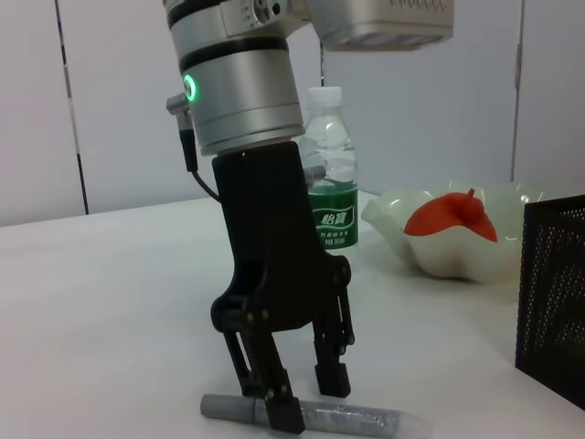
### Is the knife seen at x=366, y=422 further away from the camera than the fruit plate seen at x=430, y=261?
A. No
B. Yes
A

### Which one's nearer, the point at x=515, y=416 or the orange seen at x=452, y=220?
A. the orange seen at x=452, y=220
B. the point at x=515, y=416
B

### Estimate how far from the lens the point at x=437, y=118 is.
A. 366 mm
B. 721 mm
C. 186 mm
B

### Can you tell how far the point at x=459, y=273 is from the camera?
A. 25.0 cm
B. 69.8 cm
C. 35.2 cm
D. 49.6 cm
D

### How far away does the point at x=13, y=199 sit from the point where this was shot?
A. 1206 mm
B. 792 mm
B

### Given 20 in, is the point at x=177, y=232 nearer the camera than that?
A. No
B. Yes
A

